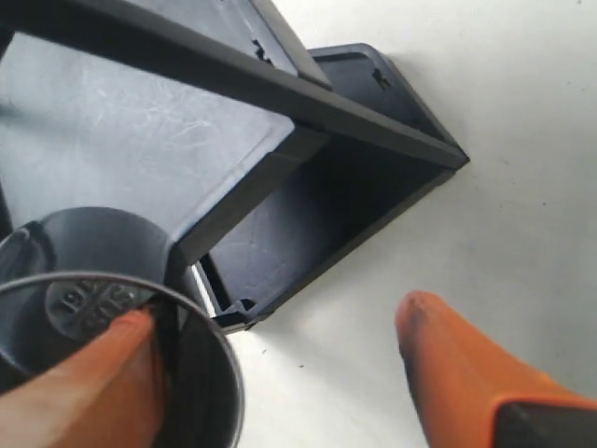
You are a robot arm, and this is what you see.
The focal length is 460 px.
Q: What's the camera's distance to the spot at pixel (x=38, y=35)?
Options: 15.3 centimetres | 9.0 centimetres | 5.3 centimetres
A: 9.0 centimetres
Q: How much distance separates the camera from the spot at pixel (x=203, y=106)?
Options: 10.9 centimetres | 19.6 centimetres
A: 19.6 centimetres
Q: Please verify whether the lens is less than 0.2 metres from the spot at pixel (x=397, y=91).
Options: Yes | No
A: No
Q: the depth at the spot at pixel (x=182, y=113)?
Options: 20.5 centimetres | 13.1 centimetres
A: 20.5 centimetres
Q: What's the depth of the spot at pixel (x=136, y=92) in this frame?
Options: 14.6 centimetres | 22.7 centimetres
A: 22.7 centimetres
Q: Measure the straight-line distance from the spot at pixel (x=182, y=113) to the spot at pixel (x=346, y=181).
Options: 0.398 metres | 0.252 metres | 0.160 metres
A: 0.160 metres
